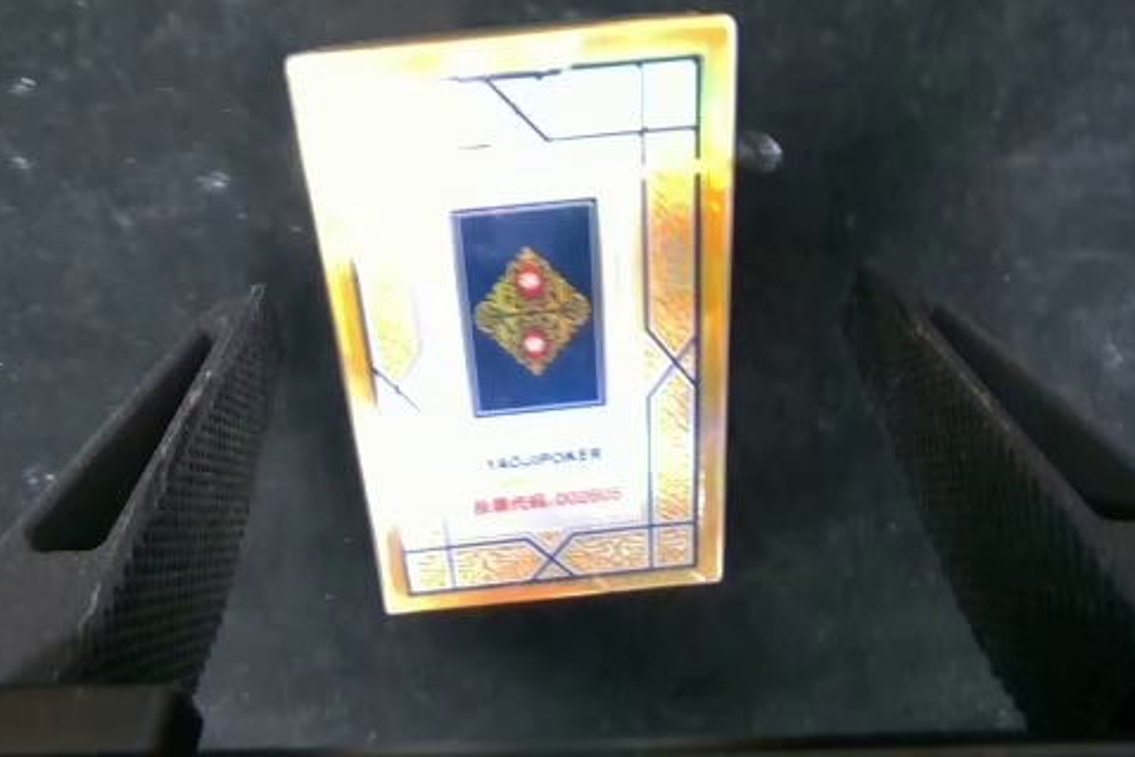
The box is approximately 0.060 m in width.
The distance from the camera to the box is 0.108 m.
